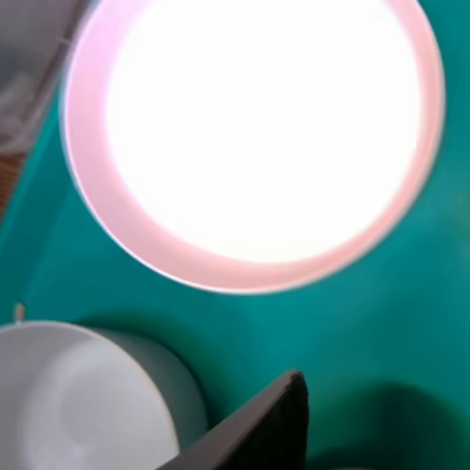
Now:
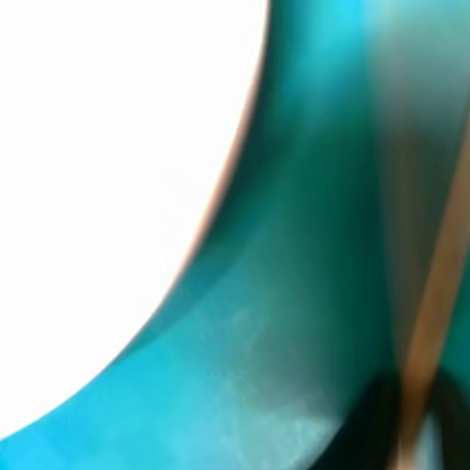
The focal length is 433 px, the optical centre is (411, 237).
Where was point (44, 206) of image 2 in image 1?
[321, 198]
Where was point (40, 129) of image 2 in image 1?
[325, 168]
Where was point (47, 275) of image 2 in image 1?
[318, 225]
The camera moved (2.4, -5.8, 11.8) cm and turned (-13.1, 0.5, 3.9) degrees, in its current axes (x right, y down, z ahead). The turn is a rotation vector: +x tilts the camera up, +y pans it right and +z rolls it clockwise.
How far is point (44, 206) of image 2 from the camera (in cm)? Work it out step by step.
Same point in image 1: (321, 198)
Lens distortion: too large to triangulate
Estimated depth ≈ 8.5 cm
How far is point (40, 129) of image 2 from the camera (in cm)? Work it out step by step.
Same point in image 1: (325, 168)
Lens distortion: too large to triangulate
Estimated depth ≈ 8.4 cm
